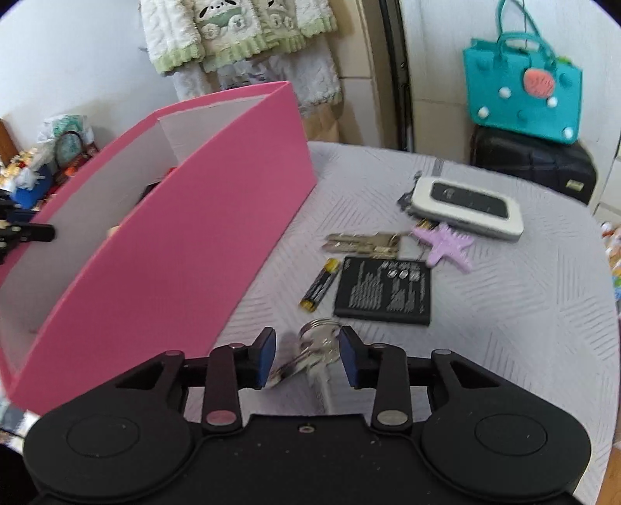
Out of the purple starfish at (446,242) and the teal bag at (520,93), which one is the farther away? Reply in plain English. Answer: Comparing the purple starfish at (446,242) with the teal bag at (520,93), the object at greater depth is the teal bag.
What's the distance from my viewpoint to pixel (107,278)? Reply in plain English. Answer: The camera is separated from pixel (107,278) by 11.4 cm.
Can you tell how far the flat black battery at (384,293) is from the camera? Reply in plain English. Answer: From where the picture was taken, the flat black battery at (384,293) is about 18.9 cm away.
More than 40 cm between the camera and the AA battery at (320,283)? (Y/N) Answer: N
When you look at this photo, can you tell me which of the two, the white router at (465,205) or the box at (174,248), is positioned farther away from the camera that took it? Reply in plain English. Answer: Of the white router at (465,205) and the box at (174,248), the more distant from the viewpoint is the white router.
